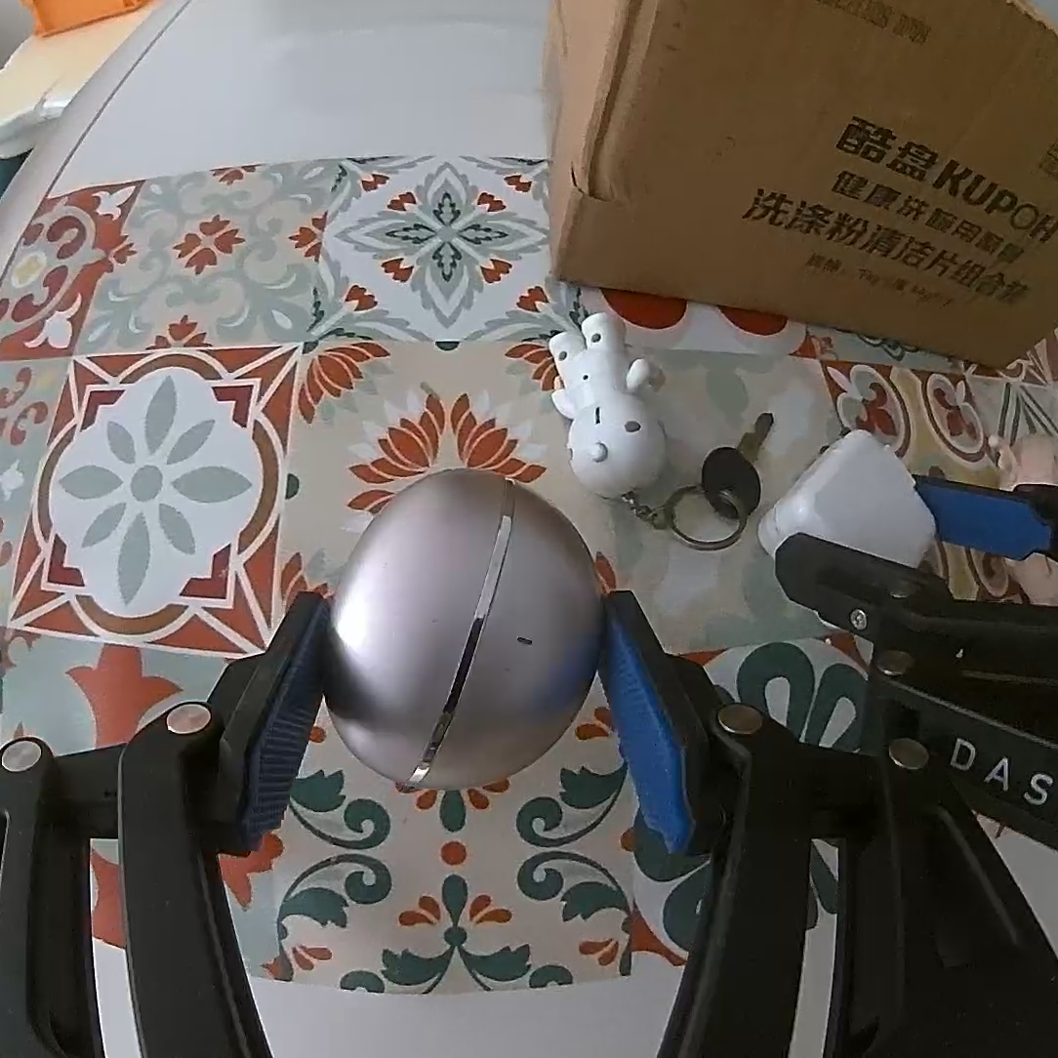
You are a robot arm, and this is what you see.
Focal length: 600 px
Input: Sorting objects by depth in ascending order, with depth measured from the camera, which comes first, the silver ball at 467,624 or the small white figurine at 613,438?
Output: the silver ball
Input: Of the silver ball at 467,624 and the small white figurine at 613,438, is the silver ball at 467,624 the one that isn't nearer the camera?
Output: no
